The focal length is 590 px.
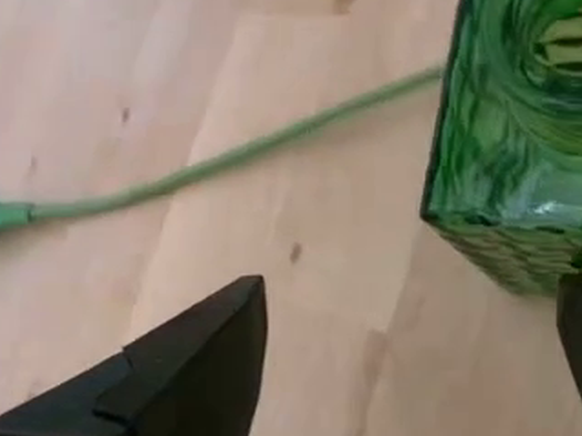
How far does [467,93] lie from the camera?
9.4 centimetres

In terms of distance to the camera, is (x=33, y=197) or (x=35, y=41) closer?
(x=33, y=197)

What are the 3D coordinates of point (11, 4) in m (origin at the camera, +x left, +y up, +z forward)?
(0.140, 0.108, 0.313)

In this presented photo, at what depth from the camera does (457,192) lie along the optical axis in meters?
0.09

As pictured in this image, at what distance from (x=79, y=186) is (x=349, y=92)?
0.394 ft

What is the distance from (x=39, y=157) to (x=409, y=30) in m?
0.17

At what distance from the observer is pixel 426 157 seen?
0.17 m

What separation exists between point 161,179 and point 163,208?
1.1 centimetres

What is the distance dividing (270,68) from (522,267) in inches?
5.18

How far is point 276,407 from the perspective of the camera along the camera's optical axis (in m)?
0.17

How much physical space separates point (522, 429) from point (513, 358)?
0.02 metres

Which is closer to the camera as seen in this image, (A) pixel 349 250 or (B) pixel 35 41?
(A) pixel 349 250

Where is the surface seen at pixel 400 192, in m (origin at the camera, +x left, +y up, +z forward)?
(-0.033, 0.008, 0.174)

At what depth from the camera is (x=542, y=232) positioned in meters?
0.09

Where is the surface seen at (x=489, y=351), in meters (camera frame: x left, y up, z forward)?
(-0.051, -0.034, 0.148)

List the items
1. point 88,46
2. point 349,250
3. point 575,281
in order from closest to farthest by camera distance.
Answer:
point 575,281
point 349,250
point 88,46

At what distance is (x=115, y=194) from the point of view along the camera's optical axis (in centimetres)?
23.4

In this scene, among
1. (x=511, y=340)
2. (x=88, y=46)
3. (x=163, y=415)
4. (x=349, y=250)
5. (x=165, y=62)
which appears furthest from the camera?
(x=88, y=46)

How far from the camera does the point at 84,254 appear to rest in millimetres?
234

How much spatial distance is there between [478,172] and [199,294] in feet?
0.42

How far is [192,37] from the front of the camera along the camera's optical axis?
0.24m

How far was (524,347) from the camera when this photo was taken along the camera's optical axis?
14.4 centimetres

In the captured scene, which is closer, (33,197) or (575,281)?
(575,281)
